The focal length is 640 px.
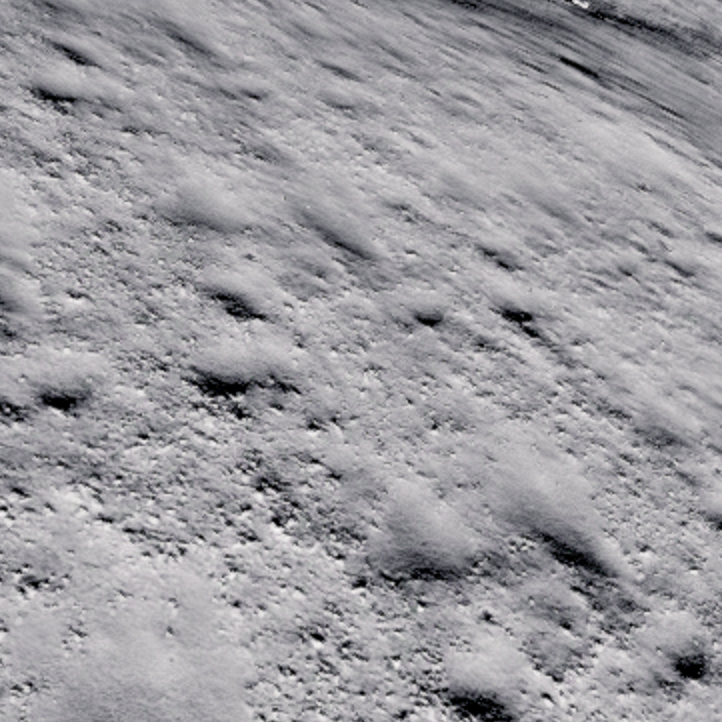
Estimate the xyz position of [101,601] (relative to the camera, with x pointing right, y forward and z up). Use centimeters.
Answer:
(-169, 384, -156)

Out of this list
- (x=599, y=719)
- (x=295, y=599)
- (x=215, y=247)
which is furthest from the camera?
(x=215, y=247)

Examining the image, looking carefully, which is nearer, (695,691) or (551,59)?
(695,691)

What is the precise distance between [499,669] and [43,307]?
4.69m

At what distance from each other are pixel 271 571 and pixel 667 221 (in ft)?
33.3

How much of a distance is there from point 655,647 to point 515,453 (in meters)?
2.07

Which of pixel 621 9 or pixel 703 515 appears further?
pixel 621 9

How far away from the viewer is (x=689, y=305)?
10363 mm

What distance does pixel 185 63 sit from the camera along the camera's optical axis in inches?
343

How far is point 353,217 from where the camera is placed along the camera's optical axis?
808 centimetres

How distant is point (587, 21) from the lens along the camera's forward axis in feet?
69.7

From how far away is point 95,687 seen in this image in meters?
3.51

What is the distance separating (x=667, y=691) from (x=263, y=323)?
479 centimetres

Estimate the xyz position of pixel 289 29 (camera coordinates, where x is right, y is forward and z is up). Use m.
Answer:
(-1.25, 10.80, 5.31)

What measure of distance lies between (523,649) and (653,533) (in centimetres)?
237

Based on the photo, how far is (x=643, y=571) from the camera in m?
6.45

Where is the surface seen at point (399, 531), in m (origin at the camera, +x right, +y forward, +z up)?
(0.29, 5.36, -1.44)

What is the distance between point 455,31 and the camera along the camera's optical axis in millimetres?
14070

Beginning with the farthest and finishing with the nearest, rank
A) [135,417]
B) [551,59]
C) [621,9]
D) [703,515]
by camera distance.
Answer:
[621,9] > [551,59] > [703,515] > [135,417]

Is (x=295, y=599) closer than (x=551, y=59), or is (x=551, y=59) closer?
(x=295, y=599)

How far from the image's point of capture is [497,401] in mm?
7071

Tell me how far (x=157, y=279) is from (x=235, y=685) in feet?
12.0

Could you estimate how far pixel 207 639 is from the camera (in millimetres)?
4022
